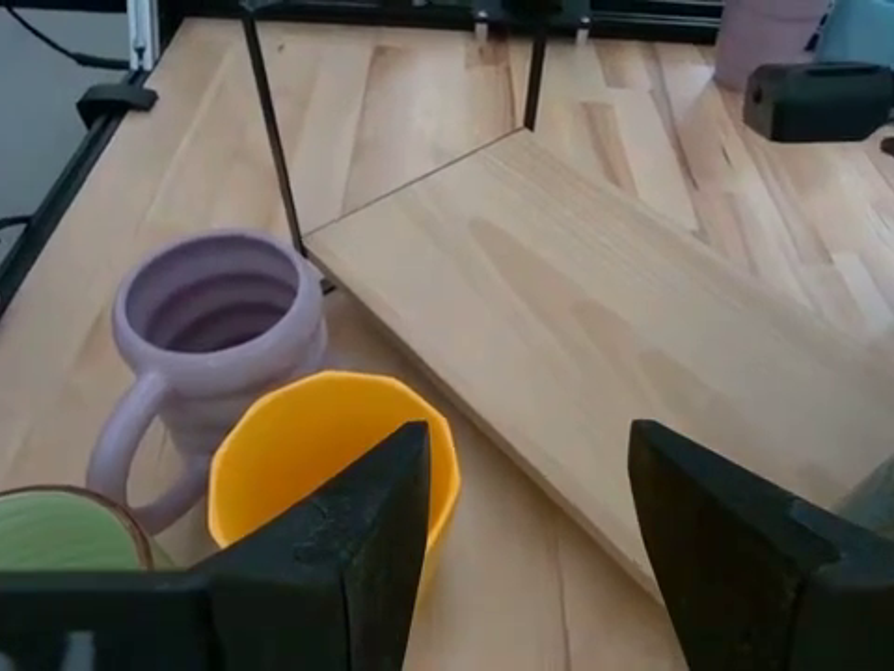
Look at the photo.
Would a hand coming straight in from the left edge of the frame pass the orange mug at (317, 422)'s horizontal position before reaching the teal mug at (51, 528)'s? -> no
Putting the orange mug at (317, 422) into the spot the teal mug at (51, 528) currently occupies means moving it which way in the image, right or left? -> left
